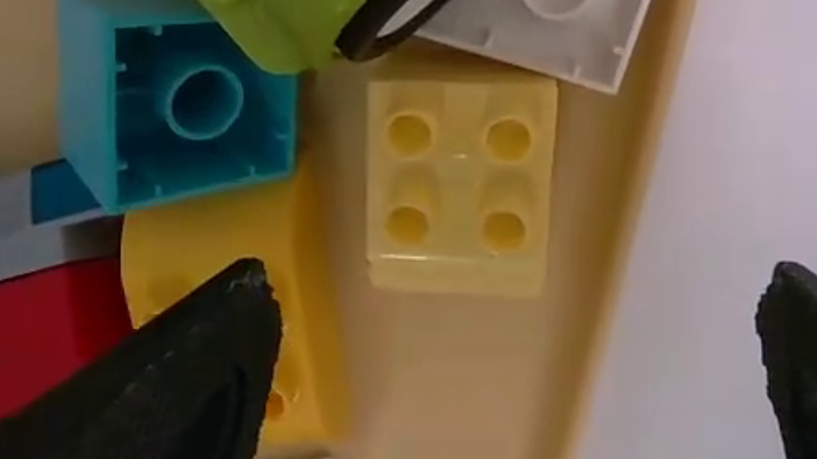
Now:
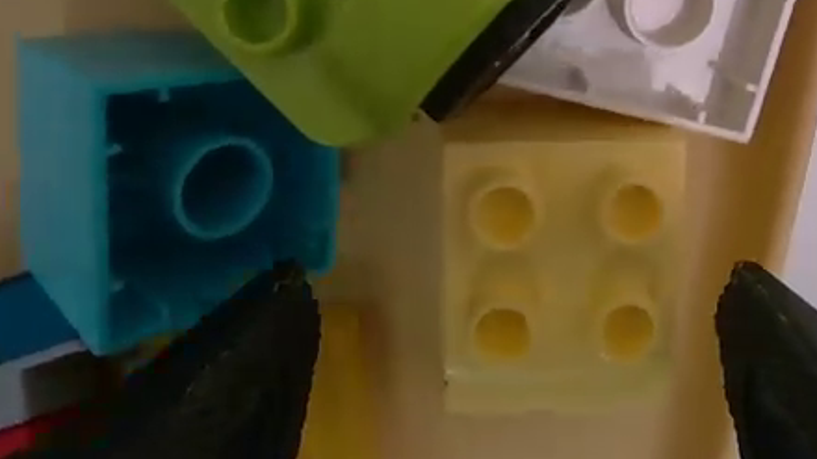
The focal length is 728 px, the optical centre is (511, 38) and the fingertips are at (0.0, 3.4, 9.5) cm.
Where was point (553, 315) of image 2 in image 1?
[448, 215]
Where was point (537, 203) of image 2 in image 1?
[433, 128]
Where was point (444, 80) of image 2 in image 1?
[347, 29]
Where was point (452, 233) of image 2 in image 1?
[372, 146]
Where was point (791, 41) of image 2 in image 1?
[654, 15]
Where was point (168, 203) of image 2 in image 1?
[161, 110]
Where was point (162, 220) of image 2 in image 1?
[158, 122]
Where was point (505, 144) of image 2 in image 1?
[412, 82]
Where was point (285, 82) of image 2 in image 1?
[241, 25]
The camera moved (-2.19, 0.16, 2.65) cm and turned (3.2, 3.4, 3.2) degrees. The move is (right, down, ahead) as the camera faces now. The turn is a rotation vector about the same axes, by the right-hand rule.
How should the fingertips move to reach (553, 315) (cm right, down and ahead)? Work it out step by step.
Match in image 1: (448, 215)
Lens distortion: small
Without the rotation = (448, 215) rotated by (-3.2, -3.4, -3.2) degrees = (414, 265)
Parallax in x = 414 - 553 = -139 px
Pixels from centre = 414 - 511 = -97 px
Depth = (focal length * move right - pixels from centre * move ahead) / parallax = (728 * (-2.19) - (-97) * 2.65) / (-139) = (-1594.32 - (-257.05)) / (-139) = -1337.27 / (-139) = 9.6 cm
Right of the camera = (x - centre x) * depth / focal length = (553 - 511) * 9.6 / 728 = 0.6 cm
Down from the camera = (y - centre y) * depth / focal length = (315 - 38) * 9.6 / 728 = 3.7 cm
From the fingertips = (right, down, depth) - fingertips = (0.6, 3.7, 9.6) - (0.0, 3.4, 9.5) = (0.6, 0.3, 0.1) cm
Between the fingers? yes
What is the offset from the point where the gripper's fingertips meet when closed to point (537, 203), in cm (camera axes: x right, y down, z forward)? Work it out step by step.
Match in image 1: (433, 128)
Lens distortion: small
Without the rotation = (433, 128) rotated by (-3.2, -3.4, -3.2) degrees = (395, 176)
Parallax in x = 395 - 537 = -142 px
Pixels from centre = 395 - 511 = -116 px
Depth = (focal length * move right - pixels from centre * move ahead) / parallax = (728 * (-2.19) - (-116) * 2.65) / (-142) = (-1594.32 - (-307.4)) / (-142) = -1286.92 / (-142) = 9.1 cm
Right of the camera = (x - centre x) * depth / focal length = (537 - 511) * 9.1 / 728 = 0.3 cm
Down from the camera = (y - centre y) * depth / focal length = (203 - 38) * 9.1 / 728 = 2.1 cm
From the fingertips = (right, down, depth) - fingertips = (0.3, 2.1, 9.1) - (0.0, 3.4, 9.5) = (0.3, -1.3, -0.4) cm
Between the fingers? maybe
